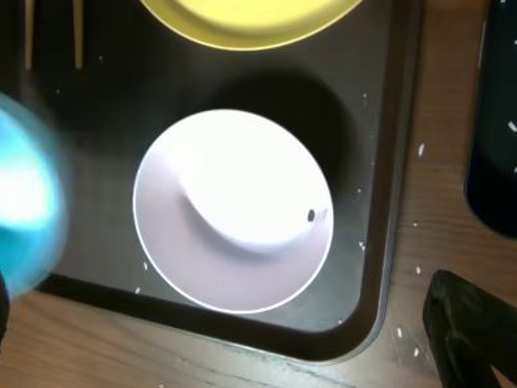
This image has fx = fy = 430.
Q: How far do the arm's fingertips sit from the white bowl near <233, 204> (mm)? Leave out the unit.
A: 195
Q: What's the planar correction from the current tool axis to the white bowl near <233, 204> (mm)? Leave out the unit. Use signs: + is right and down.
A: 14, 81
